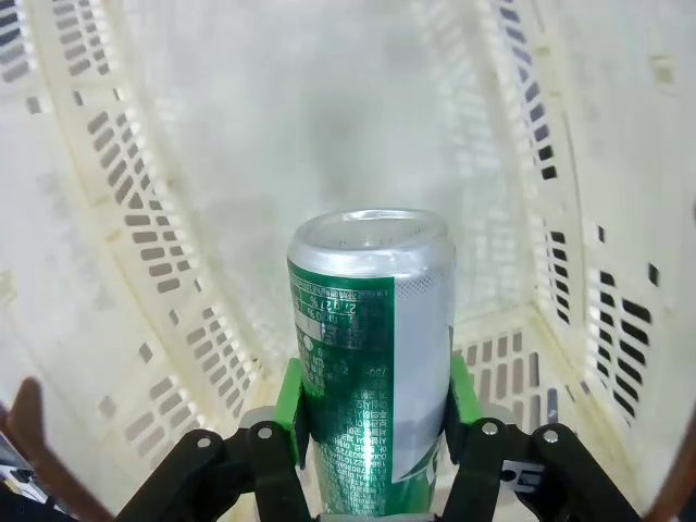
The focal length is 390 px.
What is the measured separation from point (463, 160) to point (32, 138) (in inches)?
10.02

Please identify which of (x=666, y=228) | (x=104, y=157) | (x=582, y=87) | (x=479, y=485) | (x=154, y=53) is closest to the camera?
(x=479, y=485)

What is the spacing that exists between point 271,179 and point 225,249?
0.063 meters

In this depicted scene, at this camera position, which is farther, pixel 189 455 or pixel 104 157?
pixel 104 157

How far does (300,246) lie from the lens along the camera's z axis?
4.20 inches

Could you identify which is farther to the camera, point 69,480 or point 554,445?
point 69,480

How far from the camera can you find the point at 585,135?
137 millimetres

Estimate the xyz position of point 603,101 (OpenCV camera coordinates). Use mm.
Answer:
(94, -61, 113)

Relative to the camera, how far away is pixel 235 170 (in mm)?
258

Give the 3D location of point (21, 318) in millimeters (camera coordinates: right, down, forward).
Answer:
(-127, 20, 116)

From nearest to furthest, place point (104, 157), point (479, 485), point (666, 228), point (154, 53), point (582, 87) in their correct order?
point (479, 485)
point (666, 228)
point (582, 87)
point (104, 157)
point (154, 53)

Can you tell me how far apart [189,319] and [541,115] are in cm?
24.3

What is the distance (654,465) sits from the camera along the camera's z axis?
0.116 m

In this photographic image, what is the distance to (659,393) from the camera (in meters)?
0.115

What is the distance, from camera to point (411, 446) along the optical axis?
0.371 feet

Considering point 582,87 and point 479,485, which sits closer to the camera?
point 479,485

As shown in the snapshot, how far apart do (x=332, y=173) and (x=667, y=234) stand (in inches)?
8.02

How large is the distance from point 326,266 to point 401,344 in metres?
0.028

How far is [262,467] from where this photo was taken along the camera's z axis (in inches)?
3.40

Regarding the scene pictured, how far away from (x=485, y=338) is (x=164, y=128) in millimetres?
282

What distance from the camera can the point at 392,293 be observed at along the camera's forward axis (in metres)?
0.098

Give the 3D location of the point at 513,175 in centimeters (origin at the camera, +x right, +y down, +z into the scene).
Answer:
(11.6, -6.4, 25.2)

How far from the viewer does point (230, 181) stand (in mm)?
261
